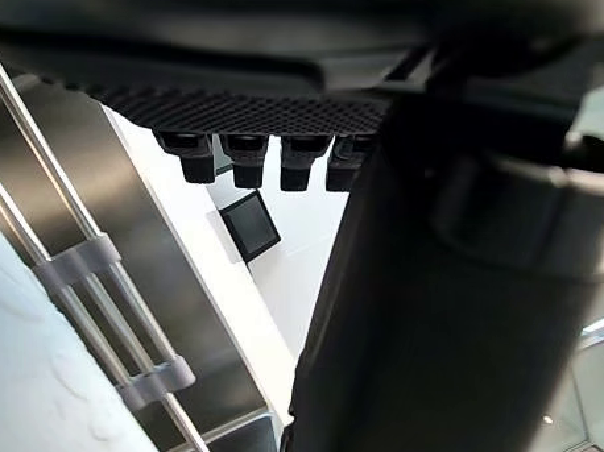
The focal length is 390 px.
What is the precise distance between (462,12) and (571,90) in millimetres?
15

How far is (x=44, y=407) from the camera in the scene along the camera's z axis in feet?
0.280

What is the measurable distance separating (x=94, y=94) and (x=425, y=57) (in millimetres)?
51

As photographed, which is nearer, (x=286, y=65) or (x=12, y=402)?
(x=286, y=65)

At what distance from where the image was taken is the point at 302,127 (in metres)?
0.084

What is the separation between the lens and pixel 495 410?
5.2cm

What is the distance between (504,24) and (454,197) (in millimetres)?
19

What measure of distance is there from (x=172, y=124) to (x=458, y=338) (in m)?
0.069

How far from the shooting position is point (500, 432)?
0.174 feet

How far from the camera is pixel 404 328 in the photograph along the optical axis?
0.164 ft

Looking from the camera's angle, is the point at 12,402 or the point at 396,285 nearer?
the point at 396,285

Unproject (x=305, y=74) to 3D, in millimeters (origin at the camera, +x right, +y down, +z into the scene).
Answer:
(0, -20, 52)

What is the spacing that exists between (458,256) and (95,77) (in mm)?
54

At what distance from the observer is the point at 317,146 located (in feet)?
0.378

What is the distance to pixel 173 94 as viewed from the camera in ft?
0.221

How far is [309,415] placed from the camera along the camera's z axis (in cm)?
6.5

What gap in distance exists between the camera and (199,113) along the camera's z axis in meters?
0.078

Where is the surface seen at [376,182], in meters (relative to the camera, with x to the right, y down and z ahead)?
(0.010, -0.006, 0.053)

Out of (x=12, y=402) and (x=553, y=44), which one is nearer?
(x=553, y=44)

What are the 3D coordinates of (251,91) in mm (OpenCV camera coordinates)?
(-7, -19, 57)
